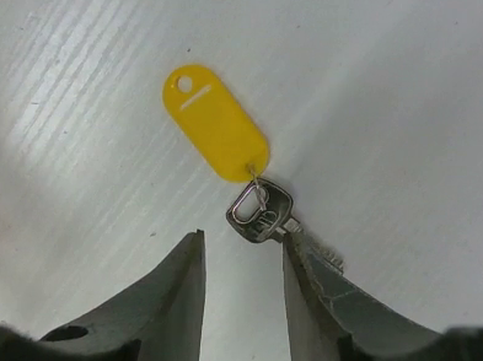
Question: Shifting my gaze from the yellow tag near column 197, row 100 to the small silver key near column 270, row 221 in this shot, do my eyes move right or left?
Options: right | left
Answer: right

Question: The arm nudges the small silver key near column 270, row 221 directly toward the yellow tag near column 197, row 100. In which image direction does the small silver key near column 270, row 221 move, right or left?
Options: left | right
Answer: left

